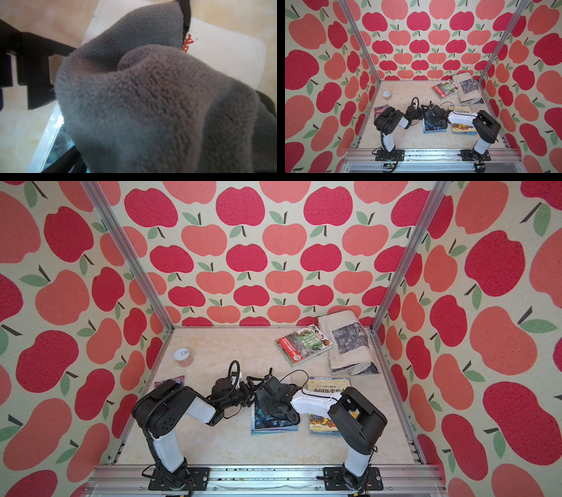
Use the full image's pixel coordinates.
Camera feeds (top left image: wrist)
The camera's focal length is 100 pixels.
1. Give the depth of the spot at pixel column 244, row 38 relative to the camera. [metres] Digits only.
0.109
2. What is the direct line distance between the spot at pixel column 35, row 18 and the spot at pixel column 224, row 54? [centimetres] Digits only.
23.4
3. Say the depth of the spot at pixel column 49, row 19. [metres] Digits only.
0.122
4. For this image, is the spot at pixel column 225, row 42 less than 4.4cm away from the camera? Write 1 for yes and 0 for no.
0
